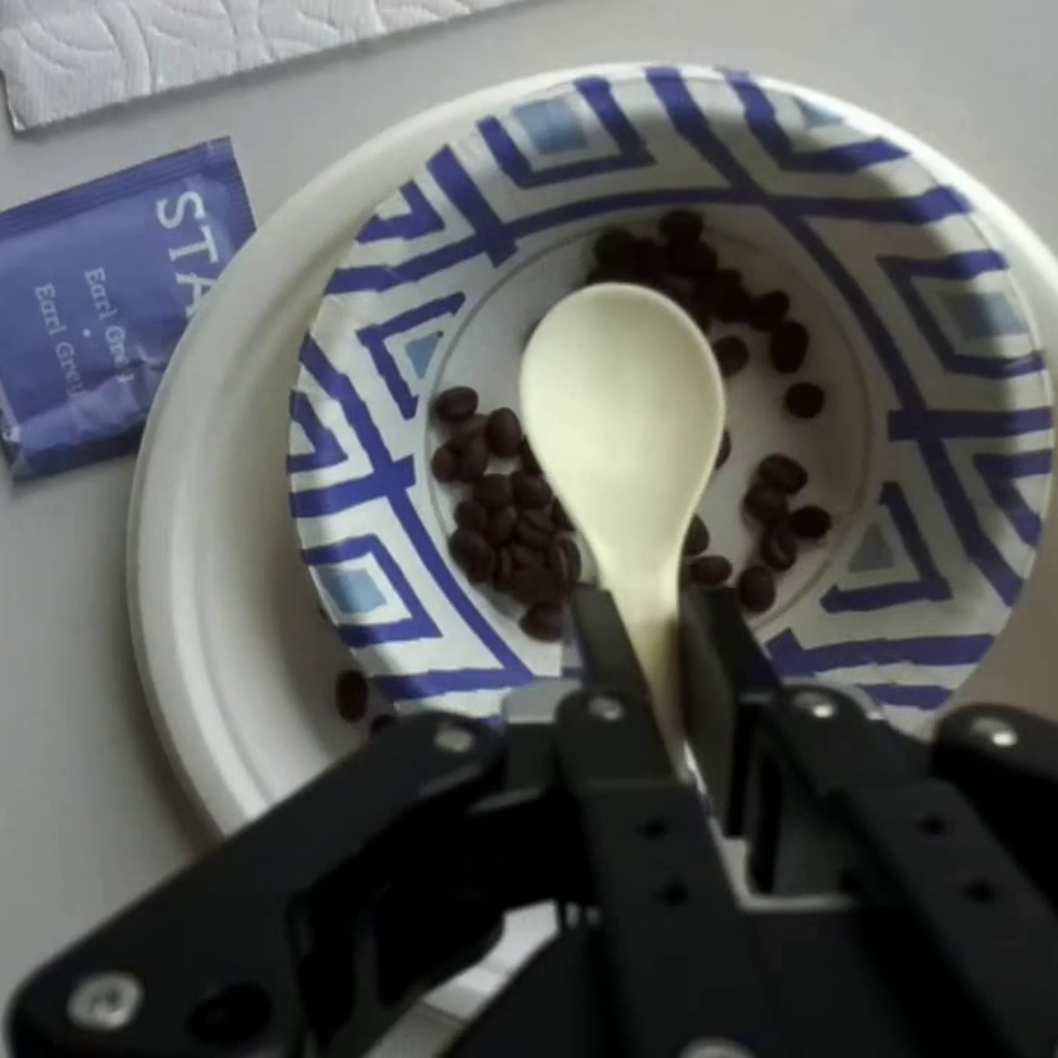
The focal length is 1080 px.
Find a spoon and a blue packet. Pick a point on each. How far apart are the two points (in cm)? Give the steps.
Spoon: at (622, 390), depth ≈ 18.8 cm
Blue packet: at (99, 309), depth ≈ 25.1 cm
Gap in the image plane ≈ 11.6 cm
Depth gap = 25.1 - 18.8 = 6.3 cm
Straight-line distance = √(gap in the image plane² + depth gap²) = √(11.6² + 6.3²) = 13.2 cm
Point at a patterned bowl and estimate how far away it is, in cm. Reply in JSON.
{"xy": [967, 340], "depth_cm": 20.6}
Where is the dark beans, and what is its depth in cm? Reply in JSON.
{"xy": [512, 529], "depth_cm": 24.8}
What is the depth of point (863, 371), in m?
0.23
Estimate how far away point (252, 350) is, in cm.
23.8
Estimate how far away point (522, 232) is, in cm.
22.8
